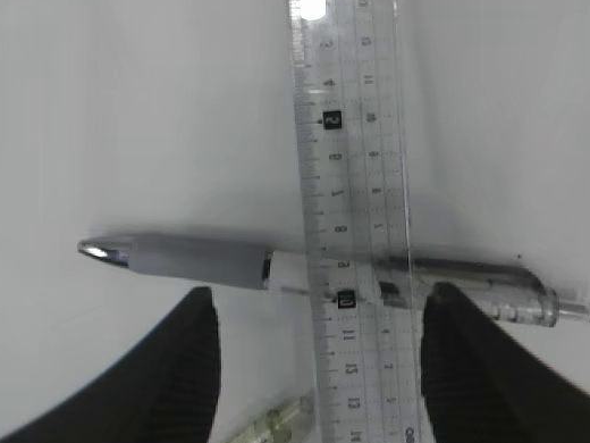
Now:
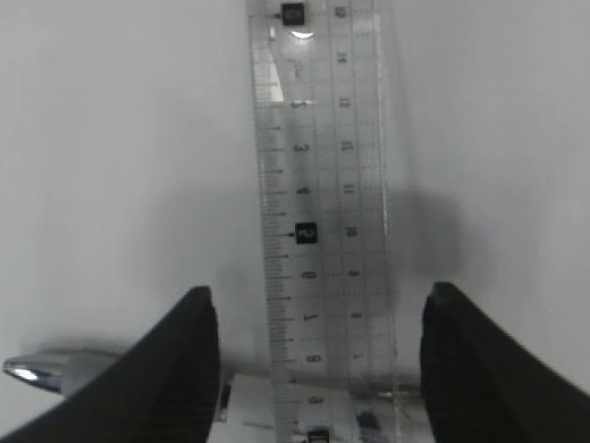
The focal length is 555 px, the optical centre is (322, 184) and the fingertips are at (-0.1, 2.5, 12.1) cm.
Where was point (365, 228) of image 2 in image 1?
[383, 114]
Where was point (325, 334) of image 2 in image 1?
[350, 208]
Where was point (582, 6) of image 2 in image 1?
out of view
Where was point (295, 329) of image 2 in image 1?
[325, 204]
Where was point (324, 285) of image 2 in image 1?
[349, 165]
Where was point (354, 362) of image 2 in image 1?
[375, 231]
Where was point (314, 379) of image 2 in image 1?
[342, 247]
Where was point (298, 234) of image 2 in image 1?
[326, 121]
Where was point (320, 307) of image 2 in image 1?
[345, 184]
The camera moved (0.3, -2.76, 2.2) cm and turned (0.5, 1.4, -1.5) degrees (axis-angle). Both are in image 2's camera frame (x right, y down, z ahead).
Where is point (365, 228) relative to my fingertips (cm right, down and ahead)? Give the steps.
Same point in image 1: (383, 114)
Lens distortion: small
Corrected for the turn = (383, 114) rotated by (-0.5, -1.4, 1.5) degrees = (371, 121)
Parallax in y = 121 - 228 = -107 px
Pixels from centre = 121 - 184 = -63 px
Depth = (focal length * move down - pixels from centre * move ahead) / parallax = (555 * (-2.76) - (-63) * 2.2) / (-107) = (-1531.8 - (-138.6)) / (-107) = -1393.2 / (-107) = 13.0 cm
Right of the camera = (x - centre x) * depth / focal length = (365 - 322) * 13.0 / 555 = 1.0 cm
Down from the camera = (y - centre y) * depth / focal length = (228 - 184) * 13.0 / 555 = 1.0 cm
Offset = (right, down, depth) - fingertips = (1.0, 1.0, 13.0) - (-0.1, 2.5, 12.1) = (1.1, -1.5, 0.9) cm
If I closed now, would that point be between the fingertips? maybe
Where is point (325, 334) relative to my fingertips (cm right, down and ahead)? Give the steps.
Same point in image 1: (350, 208)
Lens distortion: small
Corrected for the turn = (350, 208) rotated by (-0.5, -1.4, 1.5) degrees = (336, 213)
Parallax in y = 213 - 334 = -121 px
Pixels from centre = 213 - 184 = 29 px
Depth = (focal length * move down - pixels from centre * move ahead) / parallax = (555 * (-2.76) - 29 * 2.2) / (-121) = (-1531.8 - 63.8) / (-121) = -1595.6 / (-121) = 13.2 cm
Right of the camera = (x - centre x) * depth / focal length = (325 - 322) * 13.2 / 555 = 0.1 cm
Down from the camera = (y - centre y) * depth / focal length = (334 - 184) * 13.2 / 555 = 3.6 cm
Offset = (right, down, depth) - fingertips = (0.1, 3.6, 13.2) - (-0.1, 2.5, 12.1) = (0.2, 1.1, 1.1) cm
If I closed now, would that point be between the fingertips? maybe
